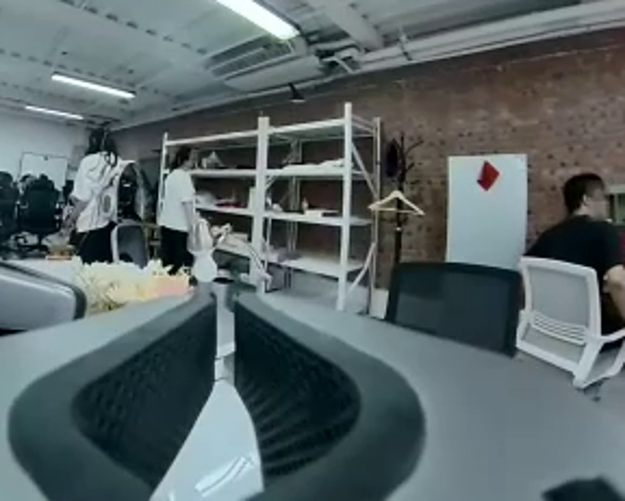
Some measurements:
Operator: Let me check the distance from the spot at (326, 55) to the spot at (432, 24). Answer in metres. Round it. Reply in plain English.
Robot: The distance of the spot at (326, 55) from the spot at (432, 24) is about 1.09 m.
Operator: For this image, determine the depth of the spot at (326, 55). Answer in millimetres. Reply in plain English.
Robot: The range from the camera to the spot at (326, 55) is 2866 mm.
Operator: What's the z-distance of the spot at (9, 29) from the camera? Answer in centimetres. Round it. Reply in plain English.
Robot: The distance between the lens and the spot at (9, 29) is 202 cm.
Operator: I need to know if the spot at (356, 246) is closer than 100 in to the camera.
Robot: no
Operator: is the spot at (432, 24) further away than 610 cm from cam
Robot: no
